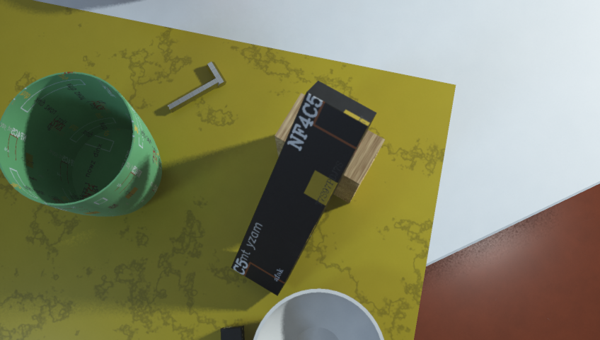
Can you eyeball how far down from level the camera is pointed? 78 deg
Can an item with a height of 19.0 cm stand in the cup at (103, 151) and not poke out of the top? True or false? False
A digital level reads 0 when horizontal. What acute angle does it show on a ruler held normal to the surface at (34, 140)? 3 deg
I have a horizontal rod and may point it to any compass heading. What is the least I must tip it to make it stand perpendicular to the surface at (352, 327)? 44 deg
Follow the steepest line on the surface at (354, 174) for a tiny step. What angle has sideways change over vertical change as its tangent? 90 deg
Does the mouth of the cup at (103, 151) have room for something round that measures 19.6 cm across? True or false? False
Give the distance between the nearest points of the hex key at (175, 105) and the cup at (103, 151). 3.1 cm
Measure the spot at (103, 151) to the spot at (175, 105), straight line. 7.6 cm
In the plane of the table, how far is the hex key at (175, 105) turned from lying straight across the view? 31 deg
